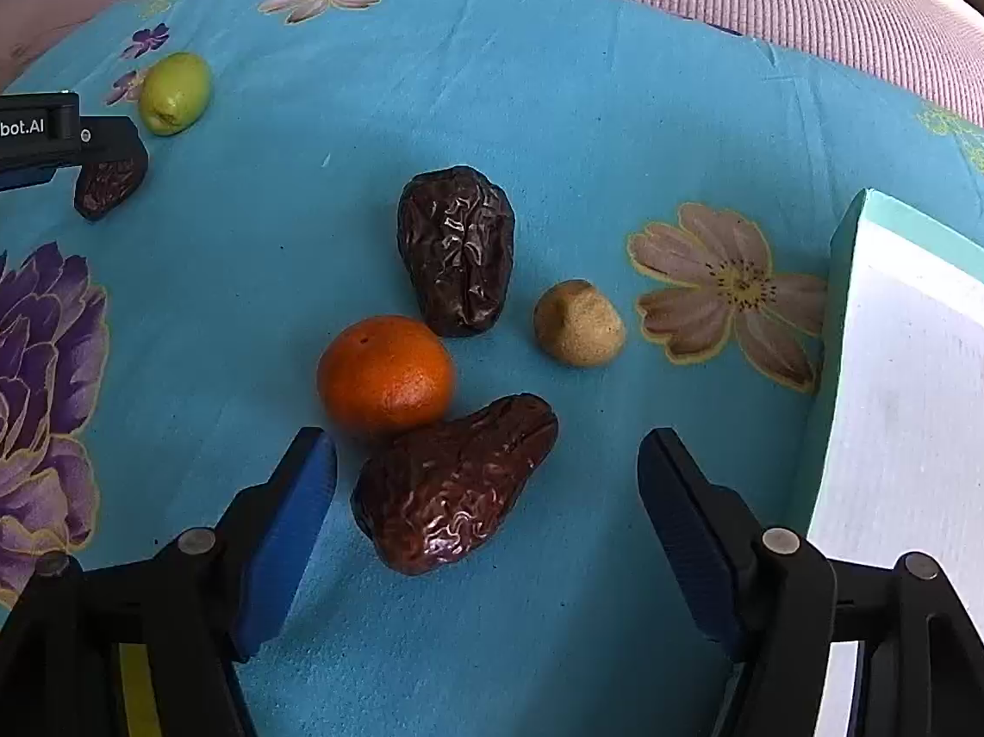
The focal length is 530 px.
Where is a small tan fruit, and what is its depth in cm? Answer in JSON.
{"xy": [578, 326], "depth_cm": 14.1}
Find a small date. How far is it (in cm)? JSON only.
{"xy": [439, 490], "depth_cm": 10.7}
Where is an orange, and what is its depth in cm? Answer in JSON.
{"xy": [387, 377], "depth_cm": 12.5}
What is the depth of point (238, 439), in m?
0.139
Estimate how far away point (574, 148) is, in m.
0.208
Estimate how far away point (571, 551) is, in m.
0.122
